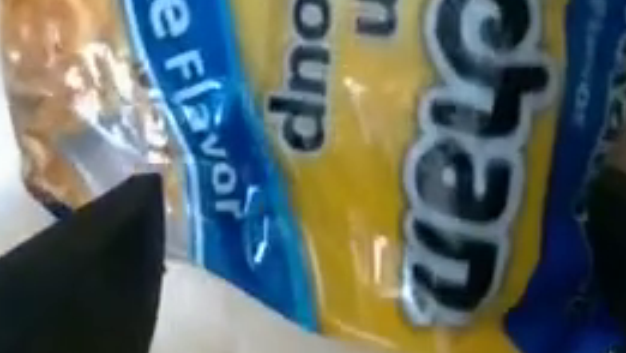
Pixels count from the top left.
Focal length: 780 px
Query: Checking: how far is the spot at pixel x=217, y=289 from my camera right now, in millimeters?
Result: ~160 millimeters
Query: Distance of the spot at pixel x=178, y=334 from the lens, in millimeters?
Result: ~170 millimeters
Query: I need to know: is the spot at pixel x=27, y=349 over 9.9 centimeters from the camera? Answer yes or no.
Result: No
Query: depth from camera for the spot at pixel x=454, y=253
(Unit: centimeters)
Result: ~9.0 centimeters
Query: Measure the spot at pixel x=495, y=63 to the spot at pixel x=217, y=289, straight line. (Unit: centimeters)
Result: ~9.3 centimeters
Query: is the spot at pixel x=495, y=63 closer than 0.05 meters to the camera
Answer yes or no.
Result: No
